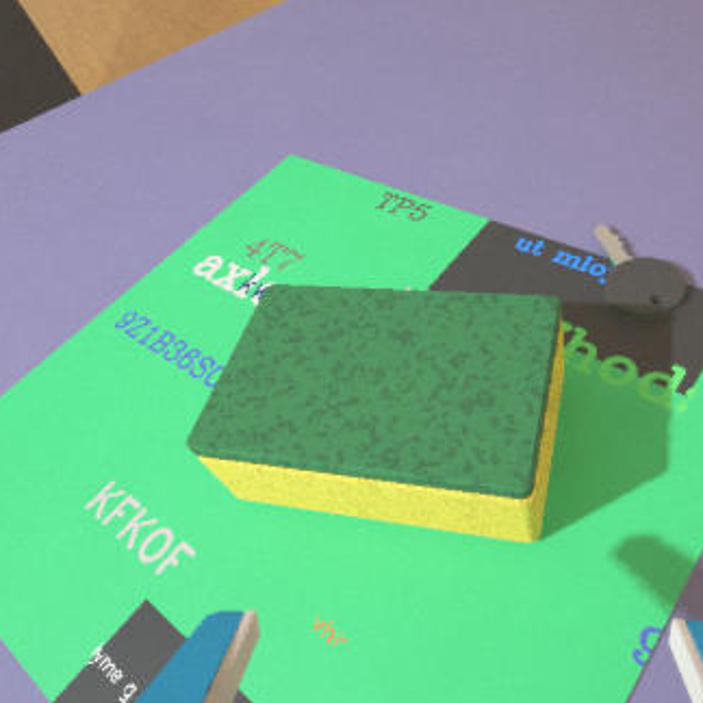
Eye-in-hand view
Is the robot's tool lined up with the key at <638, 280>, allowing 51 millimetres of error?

No

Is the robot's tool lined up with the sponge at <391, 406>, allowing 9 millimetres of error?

No

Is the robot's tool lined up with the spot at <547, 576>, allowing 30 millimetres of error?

No

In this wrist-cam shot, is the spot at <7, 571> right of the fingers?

No

